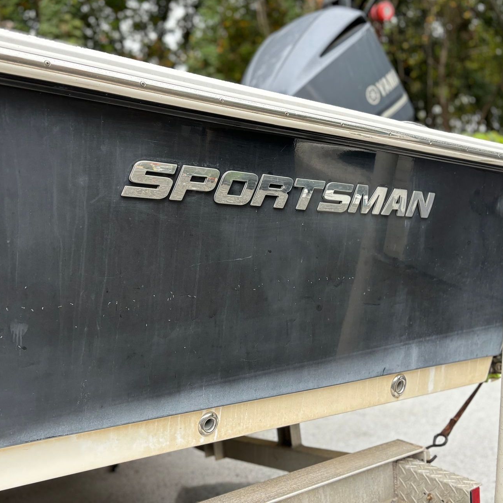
- depth from camera for the outboard motor
- approx. 3.23 m
